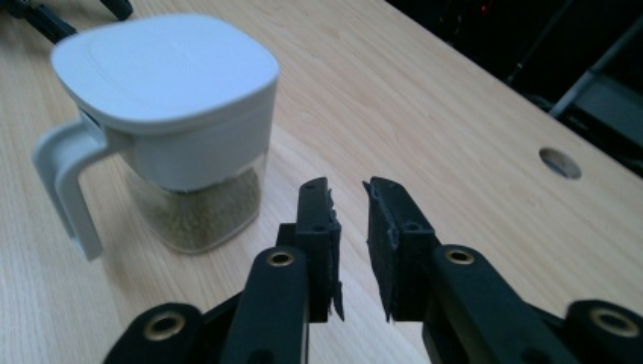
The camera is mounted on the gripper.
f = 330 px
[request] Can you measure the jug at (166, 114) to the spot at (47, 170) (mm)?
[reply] 67 mm
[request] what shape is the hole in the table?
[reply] the hole in the table is round.
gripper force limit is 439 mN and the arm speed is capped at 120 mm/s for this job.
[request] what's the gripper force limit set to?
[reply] 439 mN
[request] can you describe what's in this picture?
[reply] an open black gripper is over a light wood table, with a white-lidded container with a handle standing to its left and a dark area beyond the table edge.
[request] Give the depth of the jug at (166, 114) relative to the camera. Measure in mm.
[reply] 128 mm
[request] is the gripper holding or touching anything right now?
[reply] no, nothing
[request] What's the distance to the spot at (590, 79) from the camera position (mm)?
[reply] 1411 mm
